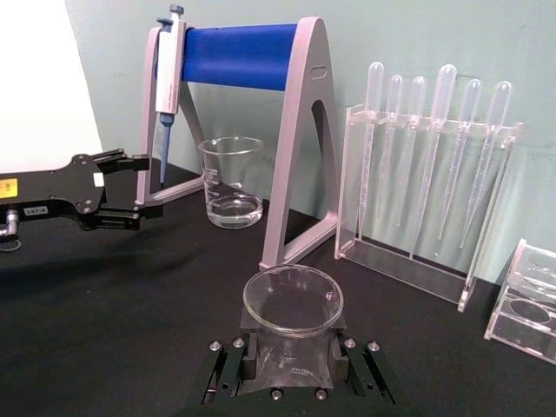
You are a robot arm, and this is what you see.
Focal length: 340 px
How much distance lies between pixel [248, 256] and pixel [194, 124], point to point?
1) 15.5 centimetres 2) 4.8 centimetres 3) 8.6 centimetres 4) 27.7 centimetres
4
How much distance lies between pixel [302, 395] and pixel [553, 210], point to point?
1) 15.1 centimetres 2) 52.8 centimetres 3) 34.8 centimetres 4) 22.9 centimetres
3
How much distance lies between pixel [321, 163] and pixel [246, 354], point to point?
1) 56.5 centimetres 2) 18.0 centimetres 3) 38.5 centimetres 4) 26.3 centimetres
3
